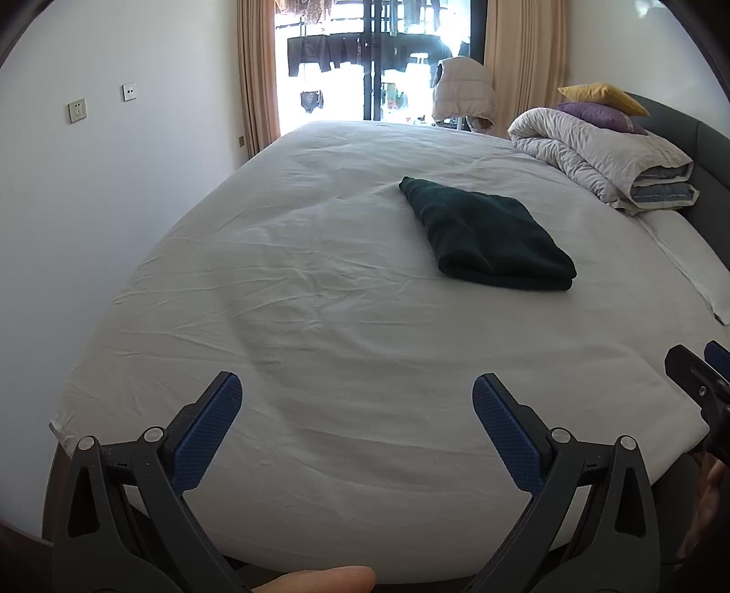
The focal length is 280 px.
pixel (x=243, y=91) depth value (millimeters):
1676
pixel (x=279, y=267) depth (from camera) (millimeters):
351
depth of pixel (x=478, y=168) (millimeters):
768
